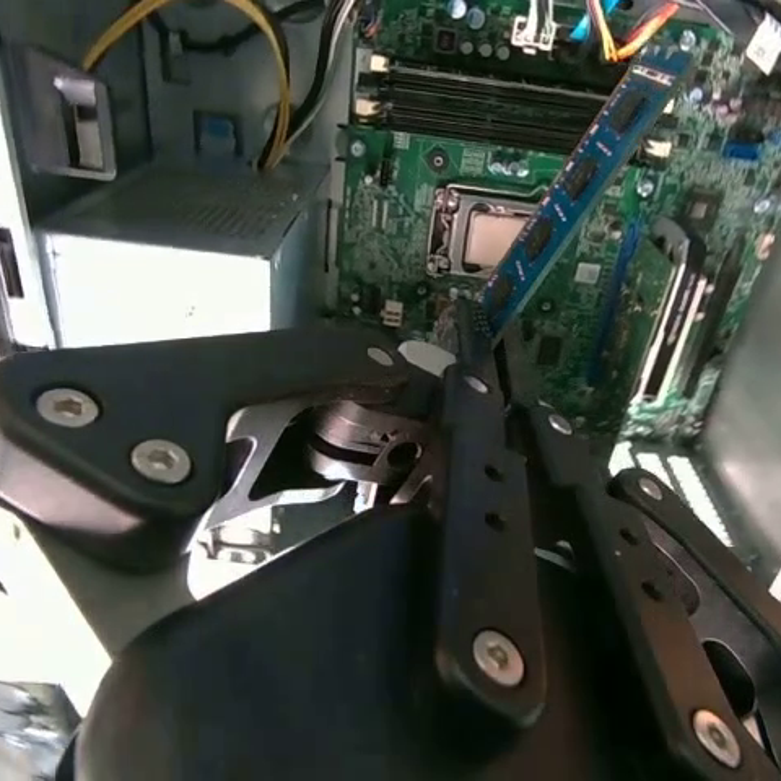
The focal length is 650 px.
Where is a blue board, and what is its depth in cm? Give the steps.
Location: (640, 98)
Endpoints: (489, 325), (675, 45)
Size in pixels = sqrt((675 - 489)^2 + (325 - 45)^2) = 336 px
Real size: about 7.6 cm
Distance = focal length * real size / size in pixels = 650 * 7.6 / 336 = 14.7 cm
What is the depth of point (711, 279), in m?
0.373
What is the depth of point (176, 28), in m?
0.322
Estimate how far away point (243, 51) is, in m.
0.328
